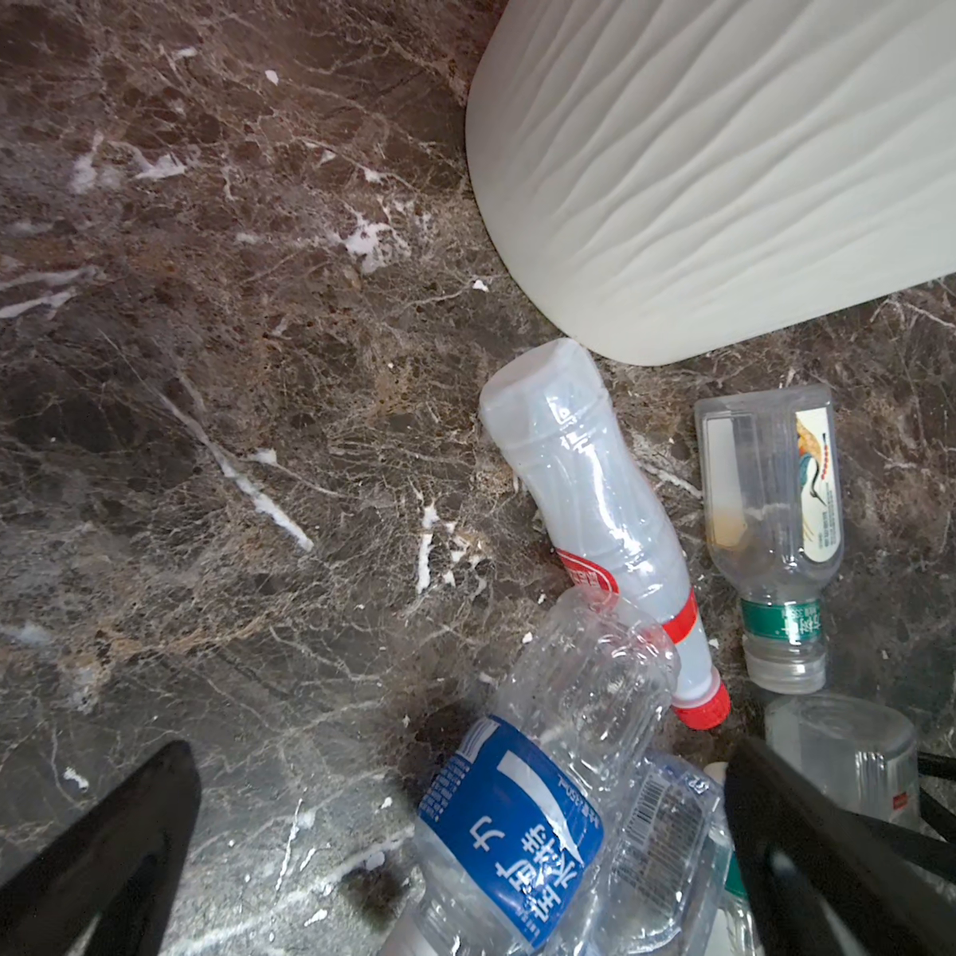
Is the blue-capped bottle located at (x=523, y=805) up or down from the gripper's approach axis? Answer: down
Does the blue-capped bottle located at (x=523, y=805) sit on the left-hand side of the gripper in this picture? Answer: no
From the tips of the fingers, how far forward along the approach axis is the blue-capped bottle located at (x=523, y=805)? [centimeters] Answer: 5.9
